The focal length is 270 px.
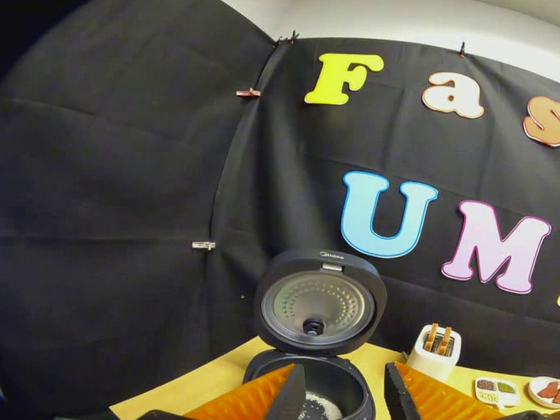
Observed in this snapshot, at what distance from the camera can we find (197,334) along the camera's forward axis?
1.054 m

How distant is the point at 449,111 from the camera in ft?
2.646

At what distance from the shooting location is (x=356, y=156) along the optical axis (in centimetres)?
96.8

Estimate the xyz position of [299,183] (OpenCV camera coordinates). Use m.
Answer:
(0.072, -0.118, 1.065)

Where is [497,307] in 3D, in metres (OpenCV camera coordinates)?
(0.718, 0.365, 0.640)

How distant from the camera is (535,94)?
1.984 feet

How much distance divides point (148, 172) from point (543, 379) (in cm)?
155.5

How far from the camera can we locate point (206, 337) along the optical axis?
42.99 inches

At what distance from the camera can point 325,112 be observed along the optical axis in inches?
41.46

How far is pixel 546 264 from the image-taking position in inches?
22.21

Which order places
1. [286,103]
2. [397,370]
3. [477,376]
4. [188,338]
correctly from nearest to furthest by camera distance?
[397,370], [477,376], [188,338], [286,103]

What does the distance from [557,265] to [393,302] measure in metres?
0.643

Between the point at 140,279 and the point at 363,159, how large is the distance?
3.093 feet

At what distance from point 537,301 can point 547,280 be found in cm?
9.8

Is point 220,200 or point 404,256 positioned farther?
point 220,200

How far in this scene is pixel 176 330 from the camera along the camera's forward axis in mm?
970

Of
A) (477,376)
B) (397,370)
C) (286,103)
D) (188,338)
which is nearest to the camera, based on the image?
(397,370)

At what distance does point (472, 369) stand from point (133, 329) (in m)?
1.212

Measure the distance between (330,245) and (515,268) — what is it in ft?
2.261

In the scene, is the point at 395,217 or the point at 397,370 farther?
the point at 395,217

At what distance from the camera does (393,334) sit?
2.705 feet

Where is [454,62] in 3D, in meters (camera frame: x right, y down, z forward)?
(0.643, -0.745, 0.801)

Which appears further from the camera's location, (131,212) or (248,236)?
(248,236)
